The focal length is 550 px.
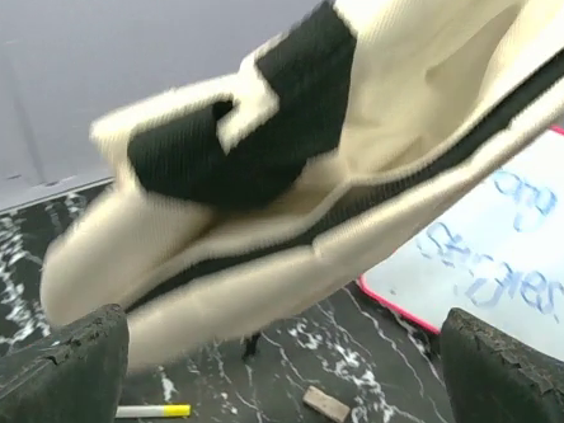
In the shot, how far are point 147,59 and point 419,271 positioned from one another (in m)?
0.481

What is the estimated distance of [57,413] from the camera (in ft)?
0.333

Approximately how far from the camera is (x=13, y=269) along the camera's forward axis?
74.0 centimetres

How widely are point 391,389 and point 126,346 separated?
594 millimetres

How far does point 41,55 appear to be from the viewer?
71.3 cm

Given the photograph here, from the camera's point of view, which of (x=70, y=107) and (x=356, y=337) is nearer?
(x=356, y=337)

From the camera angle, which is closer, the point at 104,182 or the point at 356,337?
the point at 356,337

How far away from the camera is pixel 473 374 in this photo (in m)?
0.118

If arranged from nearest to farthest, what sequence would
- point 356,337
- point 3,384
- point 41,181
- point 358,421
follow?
point 3,384
point 358,421
point 356,337
point 41,181

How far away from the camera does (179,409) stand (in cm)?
62.9

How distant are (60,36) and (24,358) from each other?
69.8 centimetres

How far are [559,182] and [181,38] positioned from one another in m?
0.546

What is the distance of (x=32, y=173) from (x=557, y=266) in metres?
0.734

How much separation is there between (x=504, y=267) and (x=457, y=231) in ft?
0.241

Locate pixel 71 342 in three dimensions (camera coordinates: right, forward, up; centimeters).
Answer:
(-4.3, 11.0, -2.7)

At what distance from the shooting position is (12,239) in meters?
0.774

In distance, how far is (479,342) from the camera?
0.114 meters

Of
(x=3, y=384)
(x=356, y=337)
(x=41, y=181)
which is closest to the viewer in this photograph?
(x=3, y=384)

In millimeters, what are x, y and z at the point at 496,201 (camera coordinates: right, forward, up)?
(274, 699, 13)

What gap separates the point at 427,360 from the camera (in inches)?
28.01

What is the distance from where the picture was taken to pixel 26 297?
28.09 inches

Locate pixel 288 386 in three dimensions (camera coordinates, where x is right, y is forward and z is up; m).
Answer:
(0.009, 0.667, -0.217)
